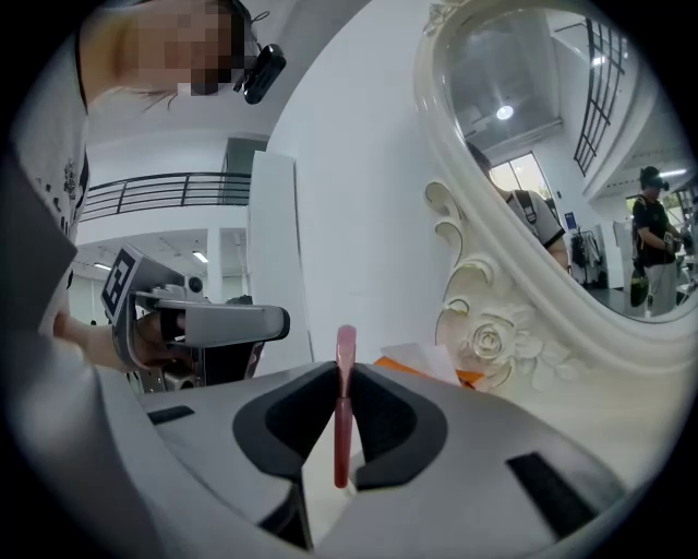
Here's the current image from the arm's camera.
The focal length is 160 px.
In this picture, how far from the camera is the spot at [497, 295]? 15.4 cm, roughly.
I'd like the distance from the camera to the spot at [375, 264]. 38.6 cm from the camera.
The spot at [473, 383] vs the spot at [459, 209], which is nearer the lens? Pretty sure it's the spot at [473, 383].
